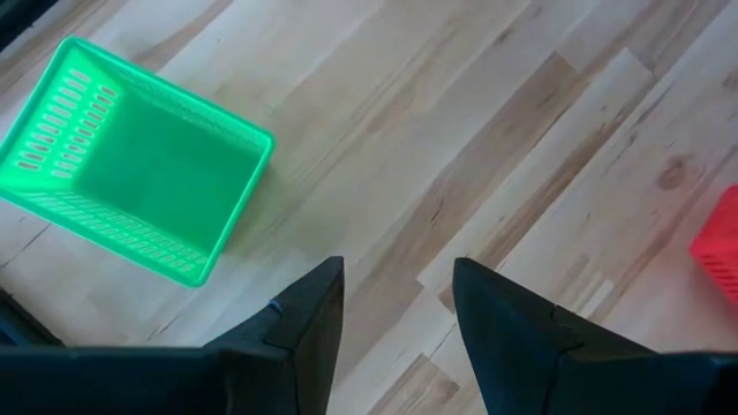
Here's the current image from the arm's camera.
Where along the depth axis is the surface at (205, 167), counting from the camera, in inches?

about 11.7 in

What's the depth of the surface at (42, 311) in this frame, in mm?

about 283 mm

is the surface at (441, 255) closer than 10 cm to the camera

no

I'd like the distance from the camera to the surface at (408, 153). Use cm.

about 30.9 cm

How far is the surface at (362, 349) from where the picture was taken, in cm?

about 29.8 cm

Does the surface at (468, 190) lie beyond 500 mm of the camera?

no

